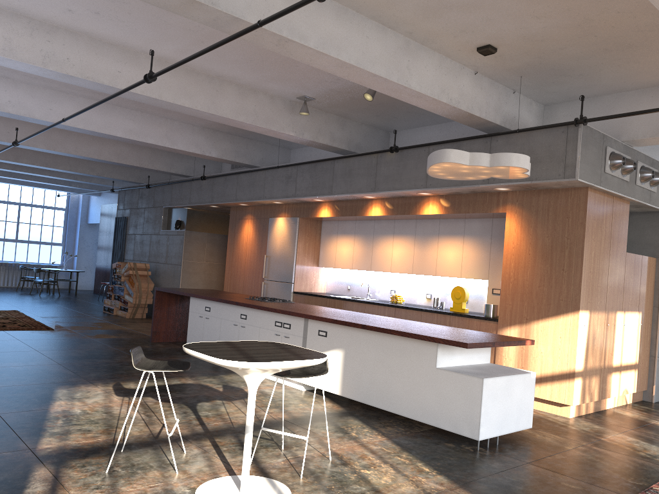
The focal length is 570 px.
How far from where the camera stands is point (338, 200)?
9.85 m

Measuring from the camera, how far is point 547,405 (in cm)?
689

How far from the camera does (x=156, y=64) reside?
708cm

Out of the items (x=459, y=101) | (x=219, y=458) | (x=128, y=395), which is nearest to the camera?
(x=219, y=458)

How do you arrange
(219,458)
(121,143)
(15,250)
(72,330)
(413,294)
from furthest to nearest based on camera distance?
(15,250) > (121,143) > (72,330) > (413,294) > (219,458)

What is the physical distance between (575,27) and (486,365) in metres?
3.39

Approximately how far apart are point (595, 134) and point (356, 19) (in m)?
3.05

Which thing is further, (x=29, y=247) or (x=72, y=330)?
(x=29, y=247)

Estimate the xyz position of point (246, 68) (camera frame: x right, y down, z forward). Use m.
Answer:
(-1.36, -2.42, 7.21)

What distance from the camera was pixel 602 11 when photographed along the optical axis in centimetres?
501

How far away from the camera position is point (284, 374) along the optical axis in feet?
14.1

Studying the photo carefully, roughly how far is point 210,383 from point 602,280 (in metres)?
4.98

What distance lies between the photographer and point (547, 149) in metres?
6.53

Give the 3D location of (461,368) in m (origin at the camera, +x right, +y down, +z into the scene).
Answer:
(1.04, 1.06, 5.50)

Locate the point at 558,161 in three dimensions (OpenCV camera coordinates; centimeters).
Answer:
(230, -111, 642)

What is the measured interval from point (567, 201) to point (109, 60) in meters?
5.68

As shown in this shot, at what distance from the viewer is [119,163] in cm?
1248

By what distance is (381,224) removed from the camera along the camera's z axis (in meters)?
9.88

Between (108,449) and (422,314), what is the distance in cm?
495

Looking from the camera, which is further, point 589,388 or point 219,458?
point 589,388

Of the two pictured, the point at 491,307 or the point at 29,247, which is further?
the point at 29,247

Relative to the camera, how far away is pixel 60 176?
15964 mm

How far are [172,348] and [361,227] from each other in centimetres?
384
